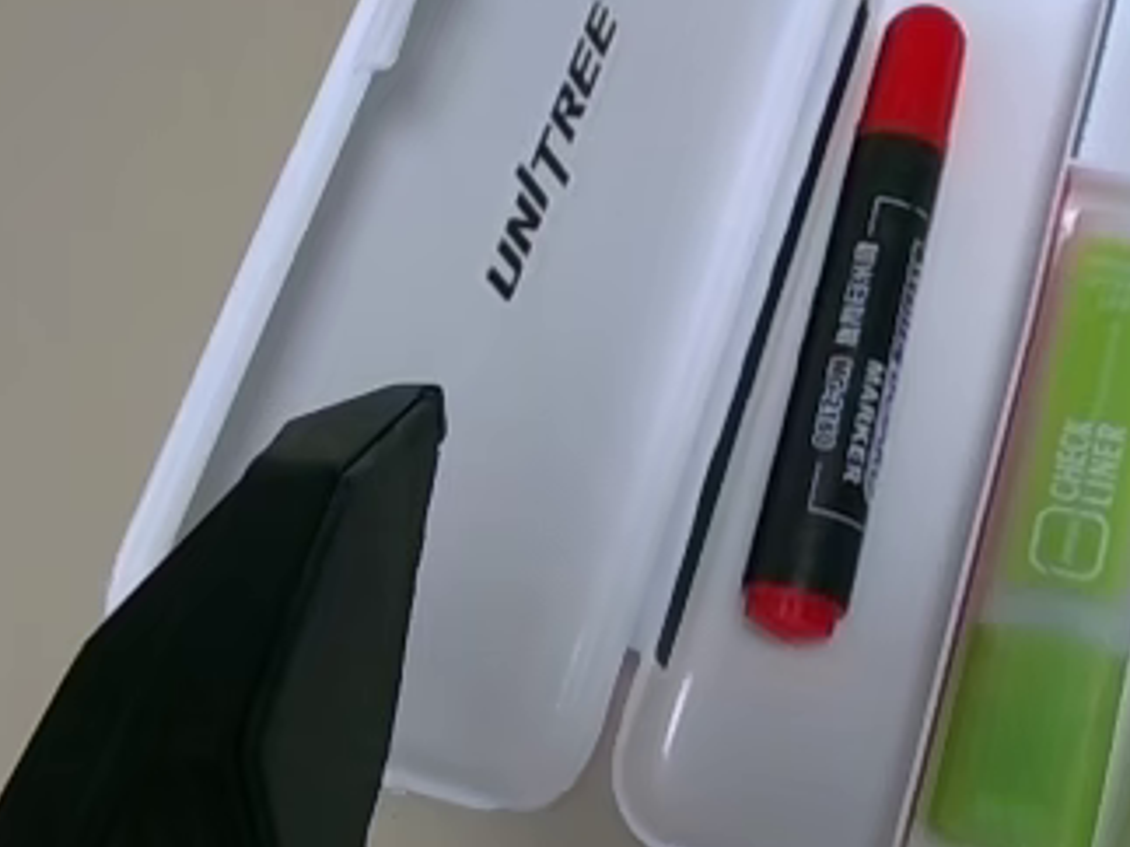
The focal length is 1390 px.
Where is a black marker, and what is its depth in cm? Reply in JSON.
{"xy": [806, 540], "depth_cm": 23.2}
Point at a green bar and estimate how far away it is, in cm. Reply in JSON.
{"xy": [1040, 663], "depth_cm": 22.2}
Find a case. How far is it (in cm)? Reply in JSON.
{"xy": [558, 180], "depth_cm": 22.6}
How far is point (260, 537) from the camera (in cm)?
9.1
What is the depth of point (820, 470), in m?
0.24
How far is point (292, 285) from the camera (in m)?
0.18
